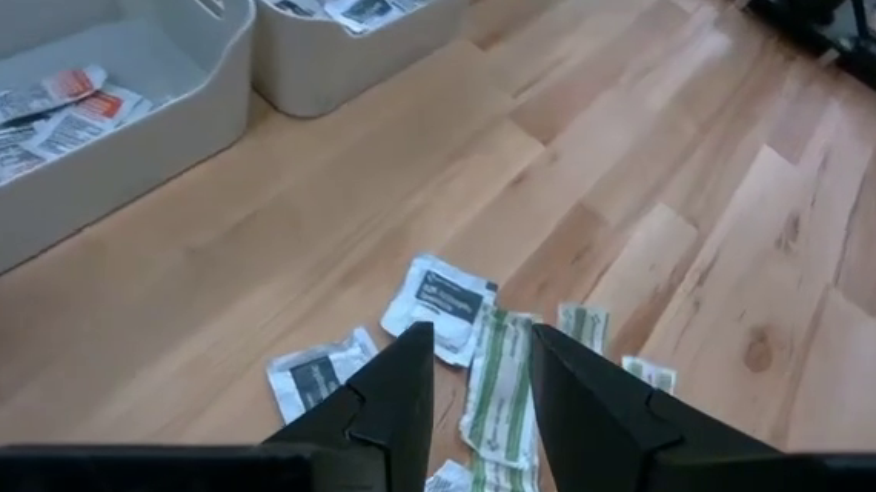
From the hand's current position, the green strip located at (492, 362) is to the right.
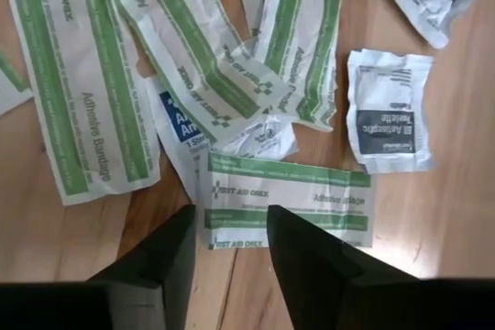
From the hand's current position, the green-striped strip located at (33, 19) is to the left.
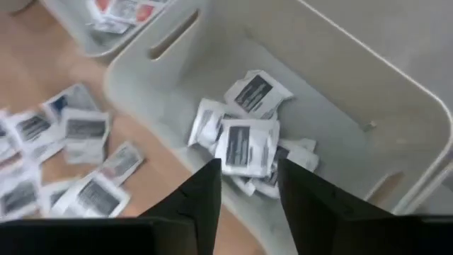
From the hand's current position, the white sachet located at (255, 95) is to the right.
